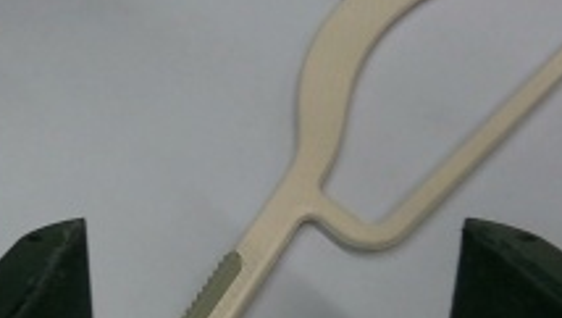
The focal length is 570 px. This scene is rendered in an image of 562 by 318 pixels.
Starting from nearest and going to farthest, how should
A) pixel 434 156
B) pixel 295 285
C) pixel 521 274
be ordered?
pixel 521 274 → pixel 295 285 → pixel 434 156

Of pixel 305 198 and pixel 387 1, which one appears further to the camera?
pixel 387 1

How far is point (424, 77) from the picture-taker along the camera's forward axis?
0.619 feet

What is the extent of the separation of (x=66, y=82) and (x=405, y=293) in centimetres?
12.7

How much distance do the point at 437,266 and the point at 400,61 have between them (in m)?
0.07

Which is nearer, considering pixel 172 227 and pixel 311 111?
pixel 172 227

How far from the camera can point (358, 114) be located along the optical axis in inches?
7.09

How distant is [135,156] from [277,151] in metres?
0.04

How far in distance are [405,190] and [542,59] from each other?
0.222 ft

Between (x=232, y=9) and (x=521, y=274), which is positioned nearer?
(x=521, y=274)

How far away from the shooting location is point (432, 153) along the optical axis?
17.2 cm

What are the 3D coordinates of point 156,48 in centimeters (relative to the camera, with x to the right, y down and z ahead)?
(-4.3, -3.8, 19.8)

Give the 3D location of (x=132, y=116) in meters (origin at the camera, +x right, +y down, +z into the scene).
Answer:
(-0.047, -0.013, 0.181)

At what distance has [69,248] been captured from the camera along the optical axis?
8.5 cm

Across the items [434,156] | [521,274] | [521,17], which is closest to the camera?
[521,274]

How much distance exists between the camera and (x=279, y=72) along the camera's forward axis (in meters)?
0.19

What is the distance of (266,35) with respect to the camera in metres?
0.20

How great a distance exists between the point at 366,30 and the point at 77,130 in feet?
0.33

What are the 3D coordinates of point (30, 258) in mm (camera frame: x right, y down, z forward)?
(-36, 14, 79)

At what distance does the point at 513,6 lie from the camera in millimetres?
207

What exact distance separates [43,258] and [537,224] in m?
0.13

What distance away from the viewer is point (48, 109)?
7.19 inches

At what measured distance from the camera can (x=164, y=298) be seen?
14.5 cm
